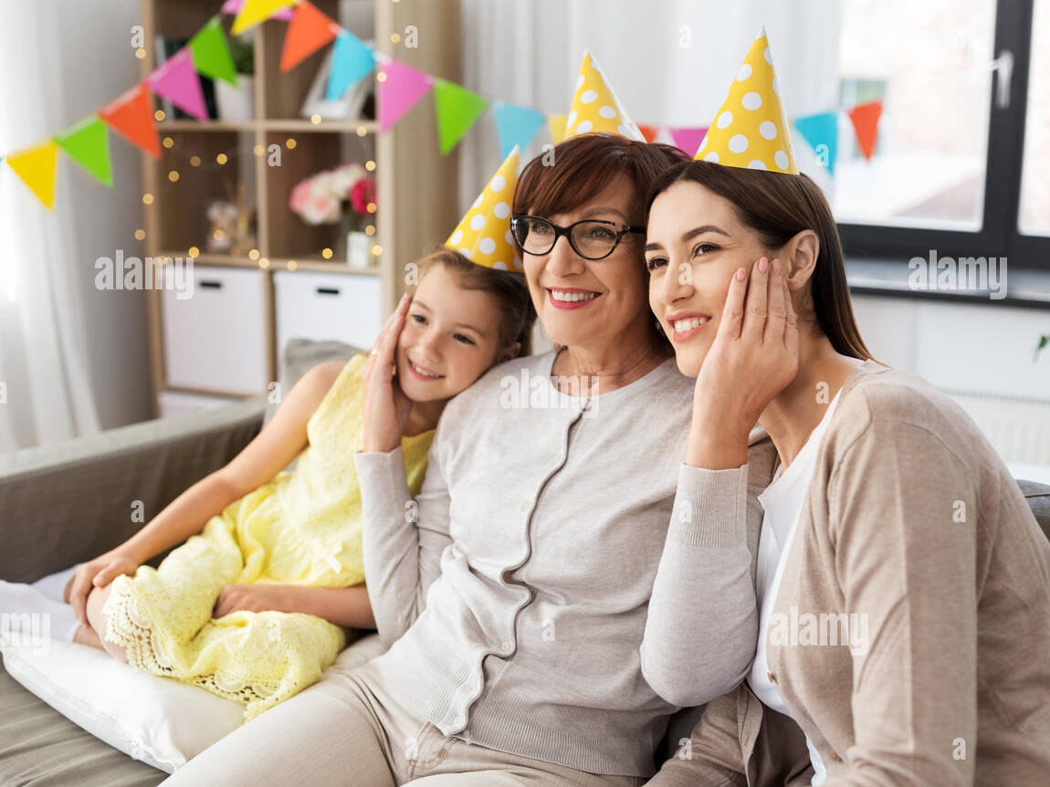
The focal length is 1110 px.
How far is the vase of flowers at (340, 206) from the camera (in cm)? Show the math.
Edges: (352, 162), (352, 266)
True span ≈ 31.7 cm
Apparent span = 266 - 162 = 104 px
Depth = focal length × true span / apparent span = 1110 × 31.7 / 104 = 338.3 cm
